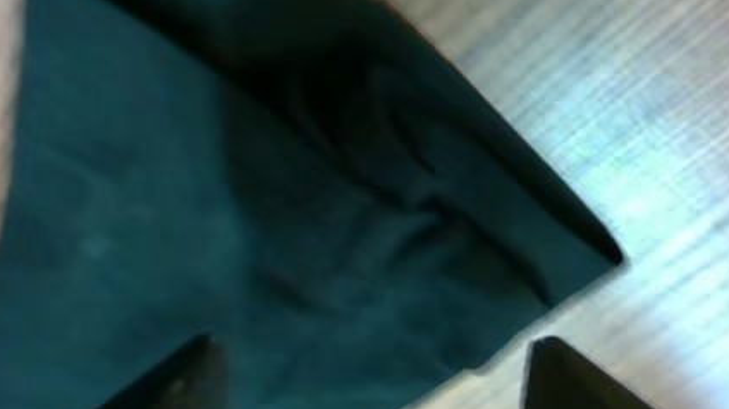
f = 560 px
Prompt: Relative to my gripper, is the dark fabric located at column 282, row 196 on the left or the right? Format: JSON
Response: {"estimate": "left"}

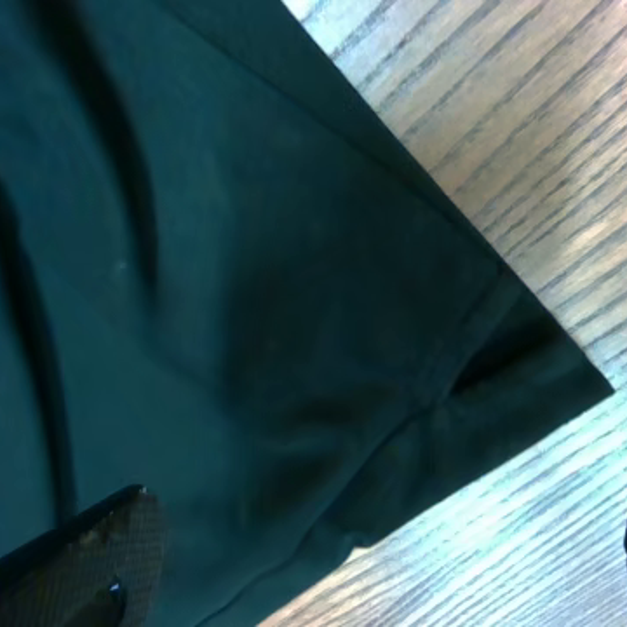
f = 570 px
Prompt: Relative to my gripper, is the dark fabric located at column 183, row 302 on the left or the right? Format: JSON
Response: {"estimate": "left"}

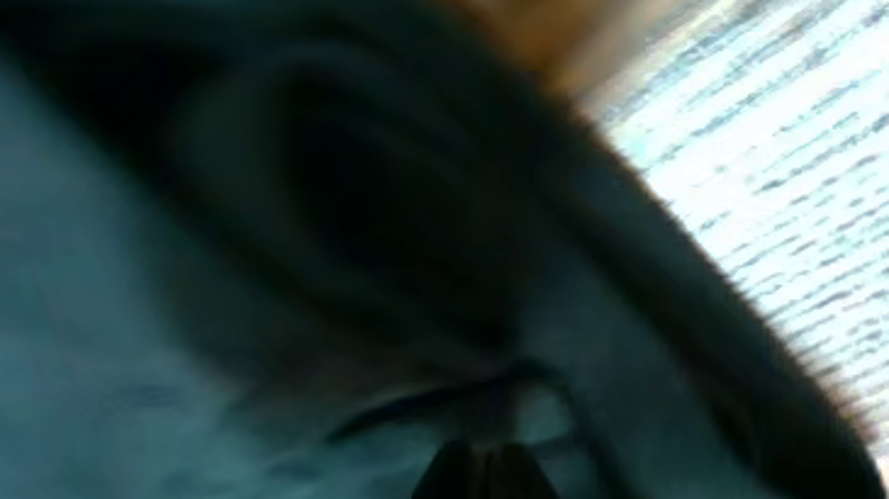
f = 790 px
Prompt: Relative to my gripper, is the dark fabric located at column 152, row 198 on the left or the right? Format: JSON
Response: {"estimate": "left"}

